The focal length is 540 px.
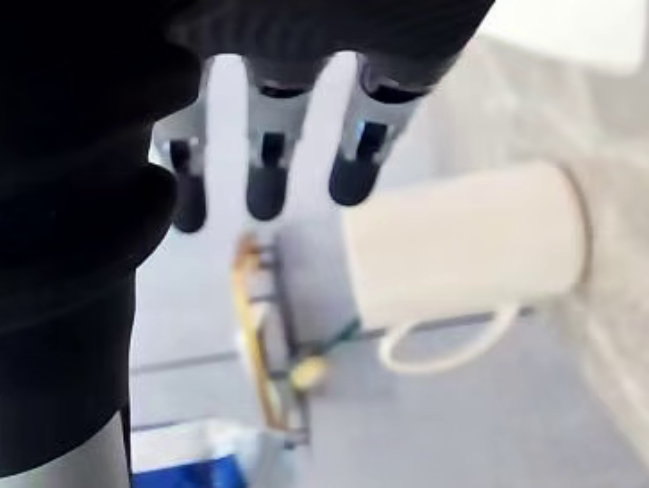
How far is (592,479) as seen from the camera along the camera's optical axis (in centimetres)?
91.0

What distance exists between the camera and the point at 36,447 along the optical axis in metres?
0.066

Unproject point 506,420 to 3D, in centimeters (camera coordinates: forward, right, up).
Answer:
(85.7, 27.0, -26.8)

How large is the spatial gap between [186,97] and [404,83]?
2.49 inches

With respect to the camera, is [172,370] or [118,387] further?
[172,370]

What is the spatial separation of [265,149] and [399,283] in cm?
19.4

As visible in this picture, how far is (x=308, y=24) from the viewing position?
8.4 cm

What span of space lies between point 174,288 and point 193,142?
64.7 centimetres

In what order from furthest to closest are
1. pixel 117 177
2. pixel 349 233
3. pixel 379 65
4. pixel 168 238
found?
1. pixel 168 238
2. pixel 349 233
3. pixel 379 65
4. pixel 117 177

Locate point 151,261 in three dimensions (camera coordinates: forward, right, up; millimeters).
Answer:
(736, -243, -25)

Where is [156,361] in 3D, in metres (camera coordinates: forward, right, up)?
(0.821, -0.264, -0.186)

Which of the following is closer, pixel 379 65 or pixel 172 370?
pixel 379 65

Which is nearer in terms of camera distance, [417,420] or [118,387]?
[118,387]

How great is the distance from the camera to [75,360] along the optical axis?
0.215 feet

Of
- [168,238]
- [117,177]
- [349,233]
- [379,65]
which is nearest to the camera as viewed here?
[117,177]

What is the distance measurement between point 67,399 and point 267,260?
59.2cm

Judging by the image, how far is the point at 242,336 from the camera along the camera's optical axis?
26.94 inches

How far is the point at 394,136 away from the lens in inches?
6.10

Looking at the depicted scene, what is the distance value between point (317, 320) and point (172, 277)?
0.216 m

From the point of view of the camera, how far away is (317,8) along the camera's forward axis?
0.080m

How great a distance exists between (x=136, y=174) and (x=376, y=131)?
0.098 meters

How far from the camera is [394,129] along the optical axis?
15.1cm

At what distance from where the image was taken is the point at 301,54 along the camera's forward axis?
94mm
